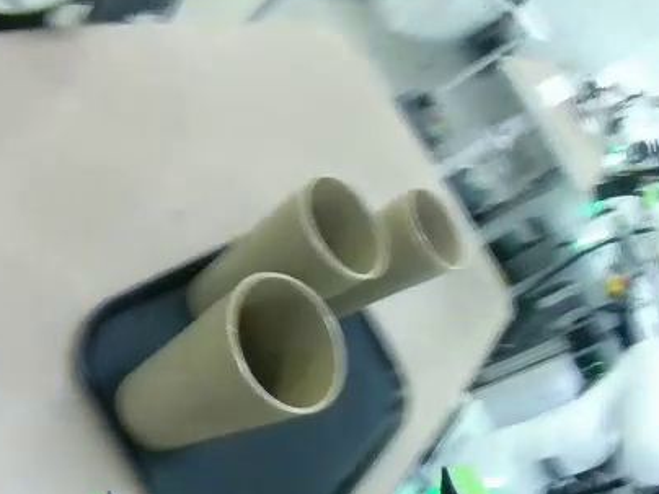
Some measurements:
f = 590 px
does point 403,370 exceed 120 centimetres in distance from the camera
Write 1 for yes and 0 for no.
0
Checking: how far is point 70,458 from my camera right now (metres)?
0.362 metres
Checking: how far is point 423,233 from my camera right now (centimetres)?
56.8 centimetres
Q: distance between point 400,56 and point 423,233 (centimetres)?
342.7 centimetres
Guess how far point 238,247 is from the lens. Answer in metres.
0.463 metres
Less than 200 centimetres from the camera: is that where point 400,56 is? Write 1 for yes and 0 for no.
0
